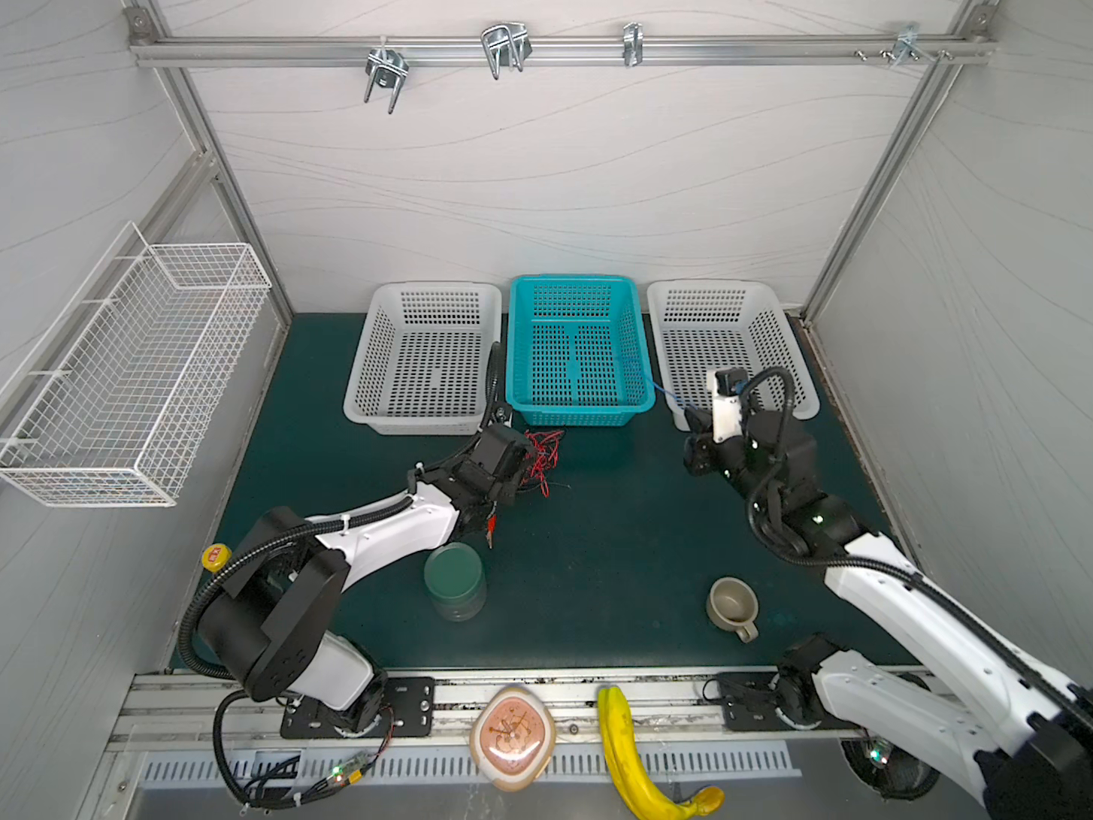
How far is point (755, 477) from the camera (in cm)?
61.7
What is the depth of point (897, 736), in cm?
55.8
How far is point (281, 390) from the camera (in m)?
1.11
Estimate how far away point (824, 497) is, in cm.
61.9
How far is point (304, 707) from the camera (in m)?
0.75
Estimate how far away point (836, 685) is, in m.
0.62
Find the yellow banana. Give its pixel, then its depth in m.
(618, 739), 0.679 m
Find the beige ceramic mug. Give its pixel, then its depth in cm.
(733, 603), 84.1 cm
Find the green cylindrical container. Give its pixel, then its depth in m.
(455, 585), 0.752 m
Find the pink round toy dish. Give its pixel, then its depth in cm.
(514, 738), 70.4 cm
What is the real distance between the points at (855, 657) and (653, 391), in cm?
47.9
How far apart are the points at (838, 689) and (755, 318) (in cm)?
74.0
